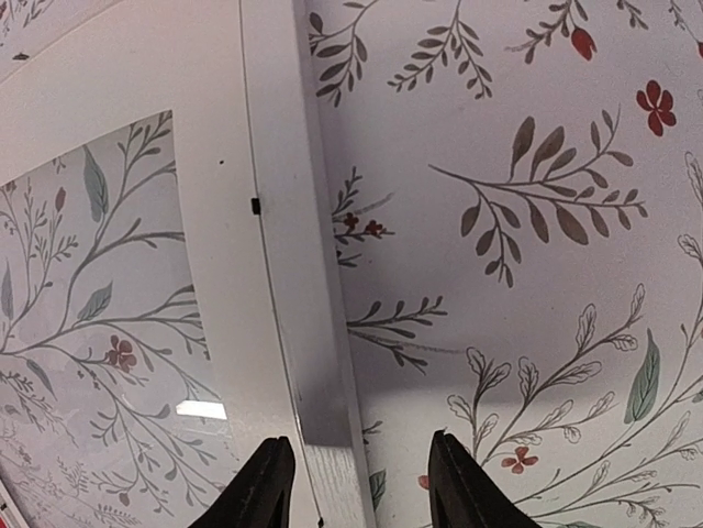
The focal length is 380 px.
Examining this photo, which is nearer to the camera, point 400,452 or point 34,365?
point 400,452

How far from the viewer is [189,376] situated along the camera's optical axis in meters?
0.121

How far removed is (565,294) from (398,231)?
53 millimetres

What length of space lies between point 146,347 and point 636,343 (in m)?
0.171

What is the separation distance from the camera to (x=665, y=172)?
86mm

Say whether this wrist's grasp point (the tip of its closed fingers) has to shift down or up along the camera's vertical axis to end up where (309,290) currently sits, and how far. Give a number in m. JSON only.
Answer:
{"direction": "up", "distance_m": 0.044}

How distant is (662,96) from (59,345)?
25.5 centimetres

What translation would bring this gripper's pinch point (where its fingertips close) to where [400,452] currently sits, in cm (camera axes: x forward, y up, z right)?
(2.0, -1.1, 1.4)

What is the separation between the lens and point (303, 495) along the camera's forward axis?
0.405 ft

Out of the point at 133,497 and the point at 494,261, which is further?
the point at 133,497

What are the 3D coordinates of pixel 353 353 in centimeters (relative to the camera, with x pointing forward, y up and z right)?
(11.0, -2.7, 0.0)

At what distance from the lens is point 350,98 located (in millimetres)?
99

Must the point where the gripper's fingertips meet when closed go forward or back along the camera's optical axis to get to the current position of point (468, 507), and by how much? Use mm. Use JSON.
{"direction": "back", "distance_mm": 30}

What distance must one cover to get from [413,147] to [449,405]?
7.7 centimetres

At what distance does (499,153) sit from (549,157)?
15mm

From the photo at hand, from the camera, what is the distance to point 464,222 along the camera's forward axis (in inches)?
3.91

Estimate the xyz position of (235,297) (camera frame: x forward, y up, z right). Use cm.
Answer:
(11.3, -1.1, -3.7)

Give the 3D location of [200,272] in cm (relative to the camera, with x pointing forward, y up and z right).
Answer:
(11.4, -0.3, -4.9)

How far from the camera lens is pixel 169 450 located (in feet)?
0.426

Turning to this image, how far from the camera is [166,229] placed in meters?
0.114

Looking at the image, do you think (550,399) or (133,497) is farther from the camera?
(133,497)

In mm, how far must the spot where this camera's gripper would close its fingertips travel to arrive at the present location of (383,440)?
23

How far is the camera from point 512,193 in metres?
0.096

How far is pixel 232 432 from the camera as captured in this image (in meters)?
0.123

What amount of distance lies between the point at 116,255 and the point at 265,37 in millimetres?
91
